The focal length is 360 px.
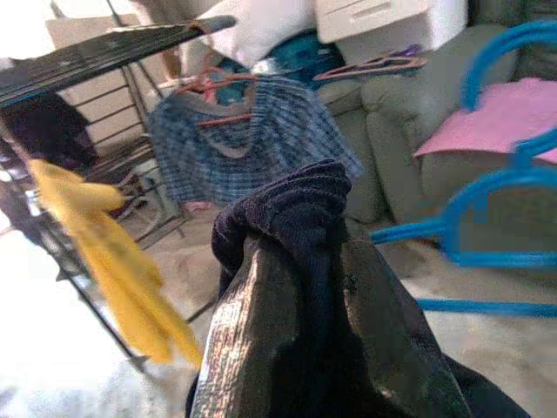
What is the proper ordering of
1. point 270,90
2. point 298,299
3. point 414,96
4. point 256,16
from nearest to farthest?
point 298,299, point 270,90, point 414,96, point 256,16

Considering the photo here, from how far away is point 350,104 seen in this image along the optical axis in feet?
3.342

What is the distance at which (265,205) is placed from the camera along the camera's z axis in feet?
0.255

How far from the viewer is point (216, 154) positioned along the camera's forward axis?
2.616 ft

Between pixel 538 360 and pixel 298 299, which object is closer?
pixel 298 299

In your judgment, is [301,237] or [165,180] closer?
[301,237]

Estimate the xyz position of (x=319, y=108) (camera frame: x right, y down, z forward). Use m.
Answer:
(0.077, -0.193, 0.678)

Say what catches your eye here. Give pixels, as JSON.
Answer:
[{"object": "black drying rack", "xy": [104, 53]}]

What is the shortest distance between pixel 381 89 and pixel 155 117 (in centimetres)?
56.5

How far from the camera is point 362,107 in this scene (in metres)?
1.007

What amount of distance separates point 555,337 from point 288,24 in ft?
3.648

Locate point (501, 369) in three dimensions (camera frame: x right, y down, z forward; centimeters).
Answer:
(51.1, 37.3, 79.9)

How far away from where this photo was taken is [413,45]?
1.011m

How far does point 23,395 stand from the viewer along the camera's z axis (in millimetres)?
1144

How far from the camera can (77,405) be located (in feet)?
3.423

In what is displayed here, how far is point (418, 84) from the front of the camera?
0.854 m

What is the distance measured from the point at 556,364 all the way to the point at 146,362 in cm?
109.5
